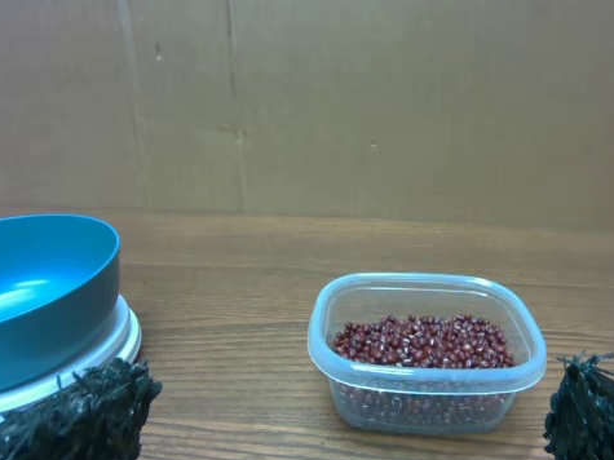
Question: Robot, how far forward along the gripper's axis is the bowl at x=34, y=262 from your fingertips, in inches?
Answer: 9.7in

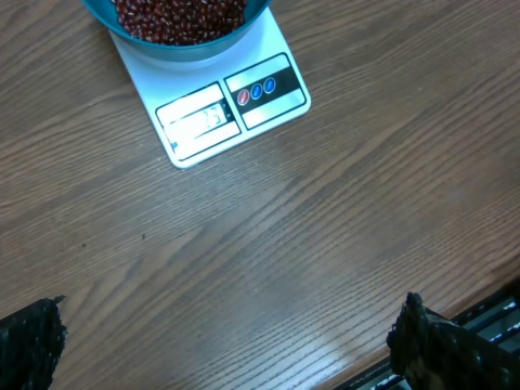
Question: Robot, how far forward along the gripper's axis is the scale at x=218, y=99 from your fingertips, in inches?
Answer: 10.9in

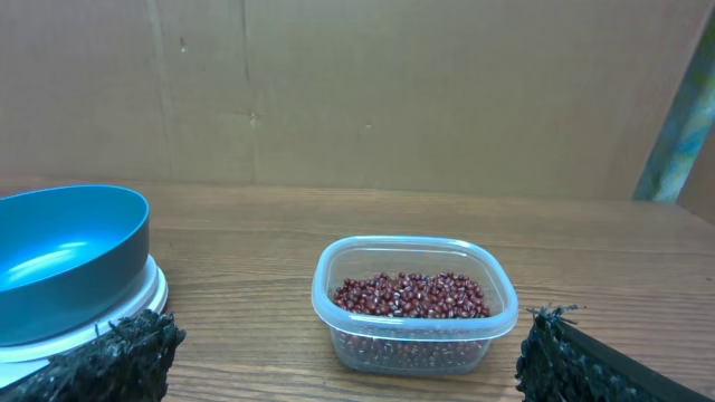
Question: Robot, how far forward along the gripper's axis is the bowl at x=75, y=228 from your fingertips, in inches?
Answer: 9.7in

